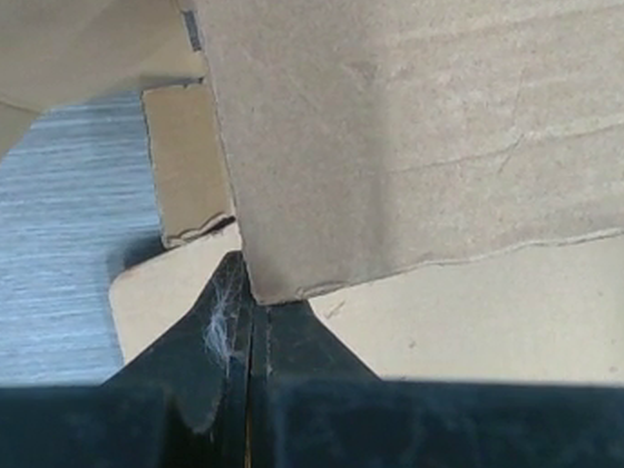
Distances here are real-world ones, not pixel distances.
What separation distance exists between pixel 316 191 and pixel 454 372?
0.774 ft

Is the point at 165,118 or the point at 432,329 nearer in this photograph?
the point at 165,118

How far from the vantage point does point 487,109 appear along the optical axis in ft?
0.364

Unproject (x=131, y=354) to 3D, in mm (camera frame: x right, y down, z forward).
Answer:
(-79, 52, 308)

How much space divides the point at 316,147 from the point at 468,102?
2.5 centimetres

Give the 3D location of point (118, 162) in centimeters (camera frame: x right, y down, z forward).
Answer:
(-7.9, -2.9, 28.3)

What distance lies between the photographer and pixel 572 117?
0.112 m

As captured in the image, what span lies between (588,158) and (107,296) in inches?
9.16

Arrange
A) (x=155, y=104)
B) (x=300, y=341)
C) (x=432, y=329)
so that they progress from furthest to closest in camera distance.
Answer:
1. (x=432, y=329)
2. (x=155, y=104)
3. (x=300, y=341)

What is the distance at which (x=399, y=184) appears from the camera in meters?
0.111

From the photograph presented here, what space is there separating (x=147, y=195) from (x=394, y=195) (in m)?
0.196

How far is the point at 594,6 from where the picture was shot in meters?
0.110

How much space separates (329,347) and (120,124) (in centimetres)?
20.7

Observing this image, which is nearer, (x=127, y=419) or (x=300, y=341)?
(x=127, y=419)

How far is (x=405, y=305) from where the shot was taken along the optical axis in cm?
31.5

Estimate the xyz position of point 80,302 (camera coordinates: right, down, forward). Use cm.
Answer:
(-10.0, 2.9, 30.1)

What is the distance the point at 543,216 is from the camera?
11.4 centimetres

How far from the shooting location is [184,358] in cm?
9.0

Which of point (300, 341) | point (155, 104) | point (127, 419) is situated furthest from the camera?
point (155, 104)

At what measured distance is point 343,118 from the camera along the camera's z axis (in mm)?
109

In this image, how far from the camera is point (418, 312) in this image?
1.038ft
